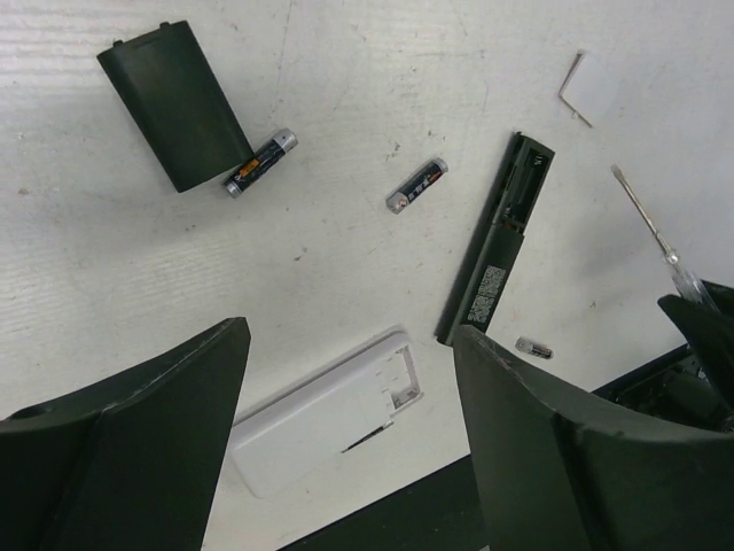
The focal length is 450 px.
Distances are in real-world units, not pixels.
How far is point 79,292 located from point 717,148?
0.531 metres

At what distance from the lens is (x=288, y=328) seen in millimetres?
264

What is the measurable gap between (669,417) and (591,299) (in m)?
0.221

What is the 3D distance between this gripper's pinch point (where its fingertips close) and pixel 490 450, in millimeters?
59

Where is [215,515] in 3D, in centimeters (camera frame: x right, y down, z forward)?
(-9.5, 14.9, 28.3)

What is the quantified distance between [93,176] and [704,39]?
0.453 metres

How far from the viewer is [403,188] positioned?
0.266 metres

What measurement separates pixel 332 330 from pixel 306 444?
0.241ft

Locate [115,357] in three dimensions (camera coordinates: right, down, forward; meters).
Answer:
(-0.124, 0.038, 0.222)

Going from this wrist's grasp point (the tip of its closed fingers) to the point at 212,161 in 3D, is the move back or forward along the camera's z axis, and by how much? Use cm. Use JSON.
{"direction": "forward", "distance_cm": 5.6}

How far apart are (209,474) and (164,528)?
0.025 metres

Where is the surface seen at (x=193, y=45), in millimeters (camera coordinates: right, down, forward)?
(-73, -100, 191)

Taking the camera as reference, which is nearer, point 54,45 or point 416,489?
point 54,45

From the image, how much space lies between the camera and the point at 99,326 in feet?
0.700

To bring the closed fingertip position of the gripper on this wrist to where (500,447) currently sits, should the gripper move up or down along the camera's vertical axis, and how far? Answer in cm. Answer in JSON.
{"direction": "down", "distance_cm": 2.0}

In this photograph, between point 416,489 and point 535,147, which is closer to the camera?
point 535,147

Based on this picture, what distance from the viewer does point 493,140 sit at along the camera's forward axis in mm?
292

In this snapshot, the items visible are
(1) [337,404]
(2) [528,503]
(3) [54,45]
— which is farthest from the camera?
(1) [337,404]

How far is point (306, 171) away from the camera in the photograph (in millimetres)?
238

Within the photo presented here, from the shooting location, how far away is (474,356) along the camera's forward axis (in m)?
0.124

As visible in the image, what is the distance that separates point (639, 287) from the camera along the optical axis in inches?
17.28

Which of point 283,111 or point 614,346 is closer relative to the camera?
point 283,111

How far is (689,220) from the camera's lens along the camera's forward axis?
0.443 m

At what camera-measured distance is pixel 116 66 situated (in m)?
0.180

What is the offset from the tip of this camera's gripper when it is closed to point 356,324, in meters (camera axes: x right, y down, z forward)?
(0.000, 0.010, 0.137)

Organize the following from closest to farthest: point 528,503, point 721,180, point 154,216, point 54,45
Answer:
point 528,503
point 54,45
point 154,216
point 721,180

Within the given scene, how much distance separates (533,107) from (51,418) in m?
0.312
